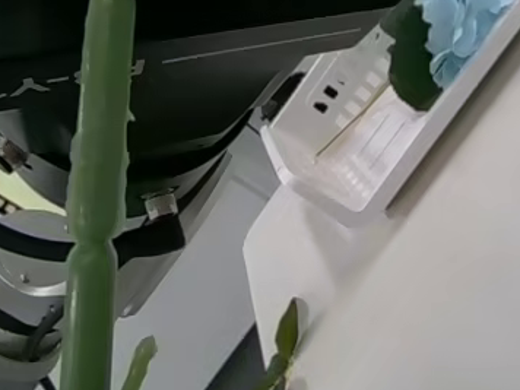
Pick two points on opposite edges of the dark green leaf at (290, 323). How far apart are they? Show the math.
Physical span ≈ 6.4 cm
Endpoints: (282, 355), (296, 300)
Apparent span = √((296 - 282)² + (355 - 300)²) = 57 px
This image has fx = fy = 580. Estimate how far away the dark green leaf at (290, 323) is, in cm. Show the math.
Distance = focal length · physical span / apparent span = 580 · 6.4 / 57 = 65.1 cm
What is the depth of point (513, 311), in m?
0.398
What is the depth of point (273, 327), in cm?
71.7
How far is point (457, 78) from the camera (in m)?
0.581
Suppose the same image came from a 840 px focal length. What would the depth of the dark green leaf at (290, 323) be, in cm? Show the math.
Distance = focal length · physical span / apparent span = 840 · 6.4 / 57 = 94.3 cm
